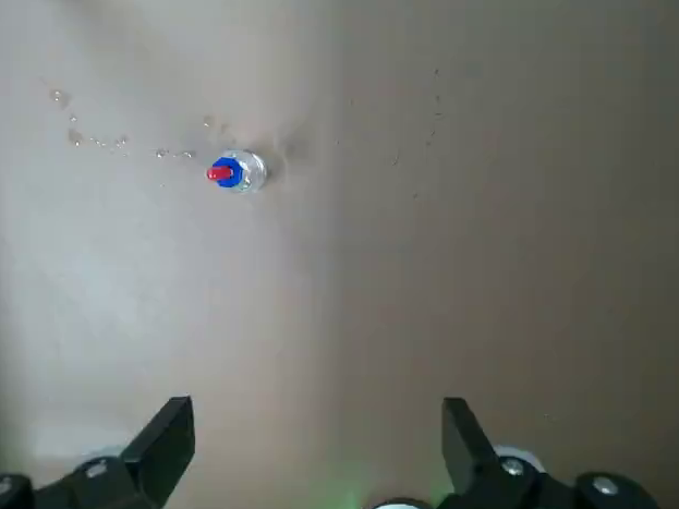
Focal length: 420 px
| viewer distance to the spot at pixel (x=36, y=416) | 687 mm |
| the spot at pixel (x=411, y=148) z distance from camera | 587 mm |
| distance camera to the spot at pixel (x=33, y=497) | 96 mm |
